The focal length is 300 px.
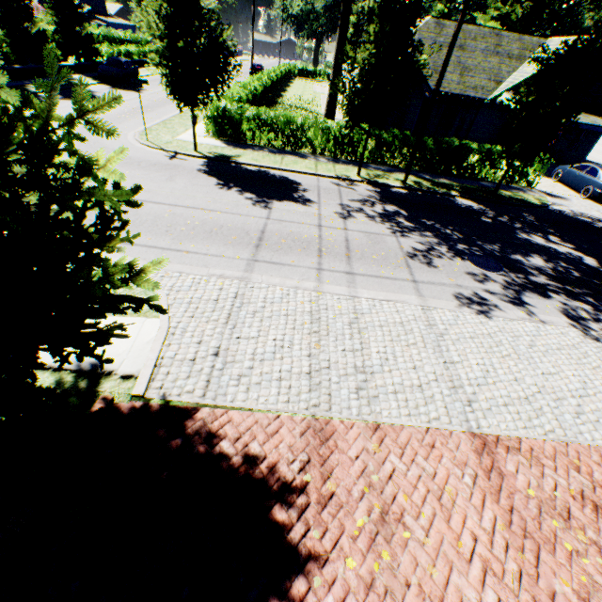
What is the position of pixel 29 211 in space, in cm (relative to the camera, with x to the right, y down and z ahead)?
(-182, -60, 202)

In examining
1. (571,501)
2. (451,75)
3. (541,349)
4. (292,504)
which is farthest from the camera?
(451,75)

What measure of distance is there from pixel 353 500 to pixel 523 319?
22.0 feet

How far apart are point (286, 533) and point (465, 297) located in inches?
281

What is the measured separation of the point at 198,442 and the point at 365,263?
21.2 ft

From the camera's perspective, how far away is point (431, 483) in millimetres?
4266

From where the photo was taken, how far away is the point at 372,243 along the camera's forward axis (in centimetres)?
992

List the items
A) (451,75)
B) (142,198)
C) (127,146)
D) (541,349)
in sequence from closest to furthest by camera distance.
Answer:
1. (541,349)
2. (142,198)
3. (127,146)
4. (451,75)

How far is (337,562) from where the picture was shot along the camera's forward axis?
335cm

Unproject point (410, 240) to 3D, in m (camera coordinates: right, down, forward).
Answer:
(3.81, -2.11, 10.47)

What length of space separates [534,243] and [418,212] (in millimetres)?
4553

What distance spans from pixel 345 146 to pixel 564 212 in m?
11.7

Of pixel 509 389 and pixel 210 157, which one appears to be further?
pixel 210 157

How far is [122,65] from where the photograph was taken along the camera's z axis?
26547 mm

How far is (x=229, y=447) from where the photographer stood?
14.2ft

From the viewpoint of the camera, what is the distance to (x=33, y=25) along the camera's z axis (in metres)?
23.5

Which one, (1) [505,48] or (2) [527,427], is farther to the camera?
(1) [505,48]

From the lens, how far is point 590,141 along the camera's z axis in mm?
24969

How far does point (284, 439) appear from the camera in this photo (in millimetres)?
4539

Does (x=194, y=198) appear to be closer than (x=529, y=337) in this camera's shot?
No

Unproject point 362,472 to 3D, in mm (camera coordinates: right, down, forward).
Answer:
(874, 2435, 4270)

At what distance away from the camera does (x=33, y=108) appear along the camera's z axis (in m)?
1.82

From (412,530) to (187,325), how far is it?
16.1 ft
